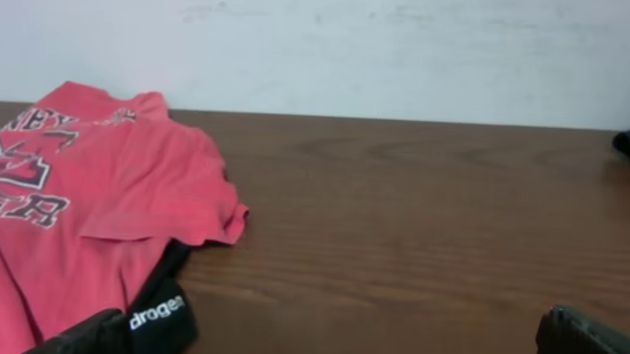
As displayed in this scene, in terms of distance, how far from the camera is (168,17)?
1.883 feet

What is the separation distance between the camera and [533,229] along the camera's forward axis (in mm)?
406

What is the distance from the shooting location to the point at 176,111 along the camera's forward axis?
0.63 m

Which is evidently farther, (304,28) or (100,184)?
(304,28)

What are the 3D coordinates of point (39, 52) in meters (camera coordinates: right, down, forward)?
(-0.377, -0.171, 0.609)

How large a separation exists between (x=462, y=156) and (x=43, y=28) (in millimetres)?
576

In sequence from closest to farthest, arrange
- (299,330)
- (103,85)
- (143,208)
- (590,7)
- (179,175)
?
(299,330)
(143,208)
(179,175)
(590,7)
(103,85)

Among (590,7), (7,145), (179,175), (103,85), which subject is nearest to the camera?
(179,175)

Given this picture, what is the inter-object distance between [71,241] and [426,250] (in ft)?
0.94

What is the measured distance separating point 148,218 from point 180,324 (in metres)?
0.12

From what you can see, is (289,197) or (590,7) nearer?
(289,197)

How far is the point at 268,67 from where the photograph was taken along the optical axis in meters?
0.60

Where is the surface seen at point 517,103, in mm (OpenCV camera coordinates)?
(290, -106, 602)

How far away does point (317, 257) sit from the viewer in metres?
0.37

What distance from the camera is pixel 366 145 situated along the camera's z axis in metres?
0.55

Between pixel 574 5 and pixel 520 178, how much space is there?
0.24 m

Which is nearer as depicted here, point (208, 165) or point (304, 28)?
point (208, 165)

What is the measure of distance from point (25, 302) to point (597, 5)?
0.67 m

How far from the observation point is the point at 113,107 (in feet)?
1.88

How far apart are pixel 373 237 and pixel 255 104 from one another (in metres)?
0.32

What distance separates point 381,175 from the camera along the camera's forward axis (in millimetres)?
486

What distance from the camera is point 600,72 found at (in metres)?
0.57

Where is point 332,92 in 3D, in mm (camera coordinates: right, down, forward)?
(25, -119, 611)
